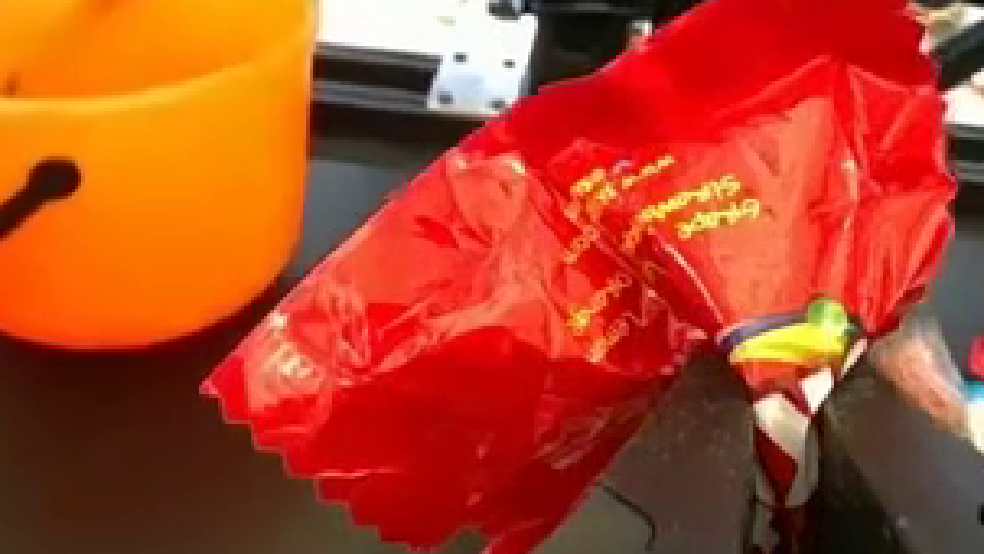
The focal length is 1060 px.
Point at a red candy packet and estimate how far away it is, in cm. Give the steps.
Pixel: (669, 197)
Opposite edges: (301, 475), (927, 68)
Apparent size = sqrt((927 - 301)^2 + (475 - 68)^2) = 747 px
Physical size ≈ 7.4 cm
Depth = focal length * physical size / apparent size = 1060 * 7.4 / 747 = 10.5 cm
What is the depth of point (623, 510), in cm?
7.1
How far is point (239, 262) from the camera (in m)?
0.429
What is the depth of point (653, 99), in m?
0.109
